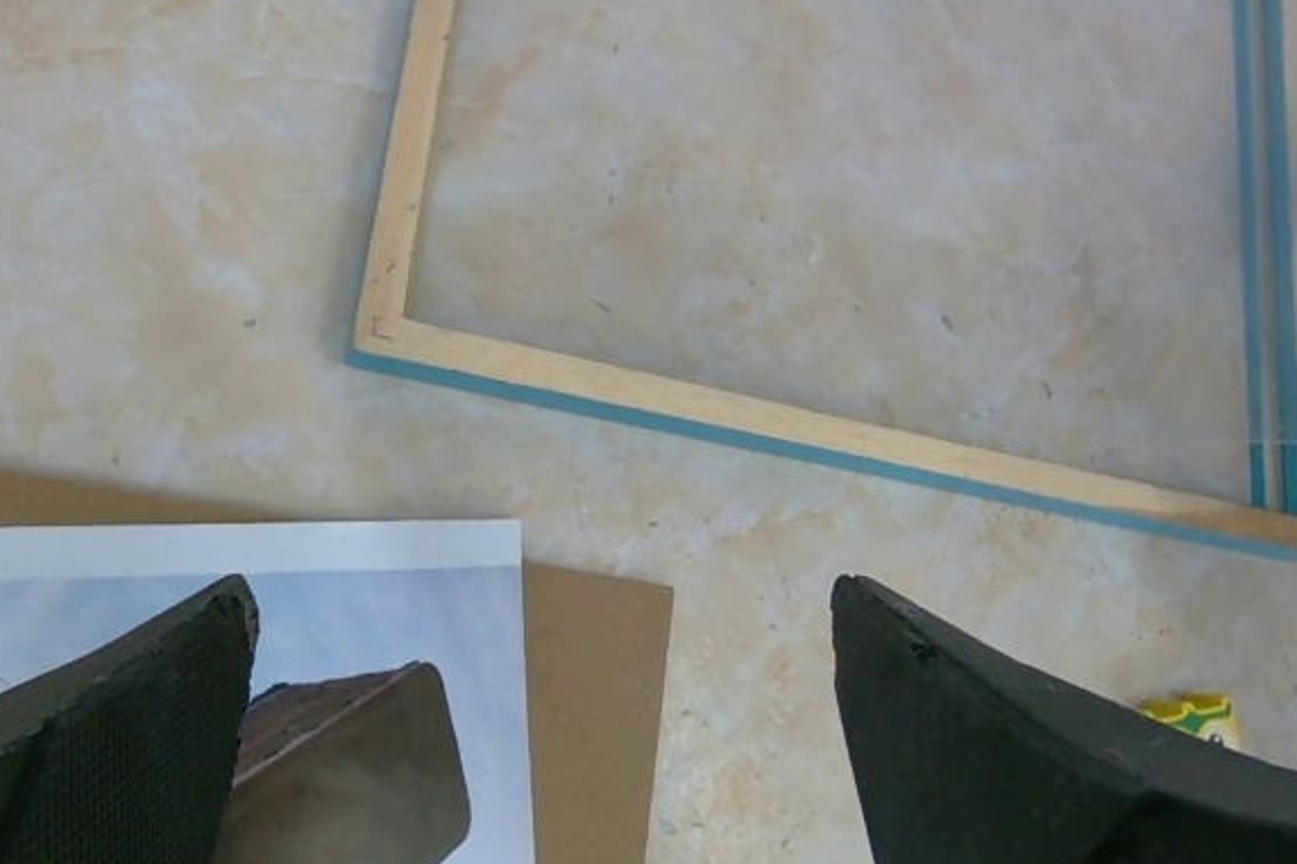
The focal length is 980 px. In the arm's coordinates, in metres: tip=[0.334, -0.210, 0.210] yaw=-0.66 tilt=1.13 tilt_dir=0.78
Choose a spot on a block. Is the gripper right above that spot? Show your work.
Block: at (338, 806)
Spot straight below the gripper: (390, 664)
Error right in the picture ~ -0.014 m
Error up in the picture ~ -0.045 m
Picture right, in the arm's axes = (cos(yaw), sin(yaw)) = (cos(-0.66), sin(-0.66)) = (0.790, -0.613)
Picture up, in the arm's axes = (-sin(yaw), cos(yaw)) = (0.613, 0.790)
Move = error right * picture right + error up * picture up = -0.014 * (0.790, -0.613) + (-0.045) * (0.613, 0.790) = (-0.039, -0.027) m
New position = tip + move = (0.334, -0.210) + (-0.039, -0.027) = (0.295, -0.237) m
Length of the move = sqrt((-0.039)**2 + (-0.027)**2) = 0.047 m
Lined up (within 0.02 m)? 0.047 >= 0.02, so no
